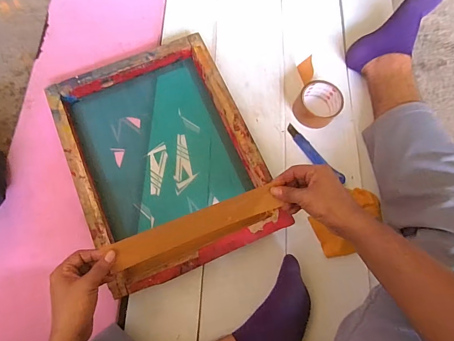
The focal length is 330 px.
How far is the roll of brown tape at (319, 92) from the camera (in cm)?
71.1
